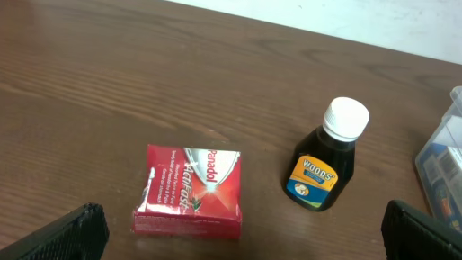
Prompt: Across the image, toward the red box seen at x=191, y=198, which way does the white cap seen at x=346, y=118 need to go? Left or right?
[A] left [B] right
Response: A

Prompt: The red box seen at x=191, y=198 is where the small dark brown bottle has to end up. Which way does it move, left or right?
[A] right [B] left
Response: B

